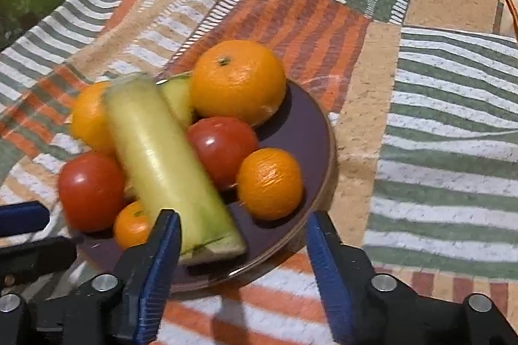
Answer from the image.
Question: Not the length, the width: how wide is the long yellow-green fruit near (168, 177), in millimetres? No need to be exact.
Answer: 35

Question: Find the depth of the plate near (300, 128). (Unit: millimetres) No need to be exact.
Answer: 218

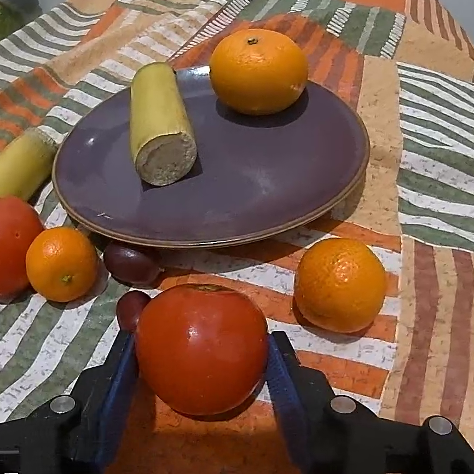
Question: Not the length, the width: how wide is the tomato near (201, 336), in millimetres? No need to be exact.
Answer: 43

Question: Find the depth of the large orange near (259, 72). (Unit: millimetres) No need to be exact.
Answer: 182

